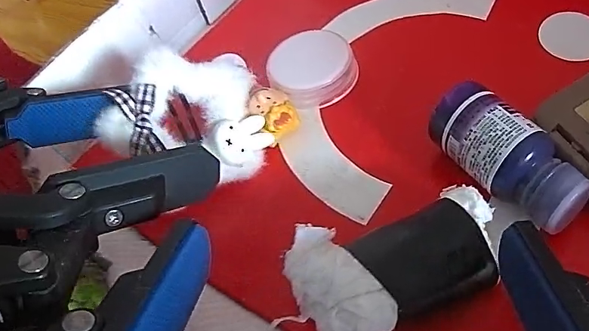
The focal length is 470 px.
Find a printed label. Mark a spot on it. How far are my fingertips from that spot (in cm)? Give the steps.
Where the fingertips would meet: at (356, 234), depth ≈ 12.9 cm
Printed label: at (499, 144), depth ≈ 14.1 cm
Ahead = object depth - fingertip depth = 14.1 - 12.9 = 1.2 cm
Right of the fingertips ≈ 4.5 cm
Down from the fingertips ≈ -2.5 cm
Total distance = √(ahead² + right² + down²) = √(1.2² + 4.5² + (-2.5)²) = 5.3 cm
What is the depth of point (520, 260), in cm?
9.7
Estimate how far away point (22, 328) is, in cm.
7.0
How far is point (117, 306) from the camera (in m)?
0.078
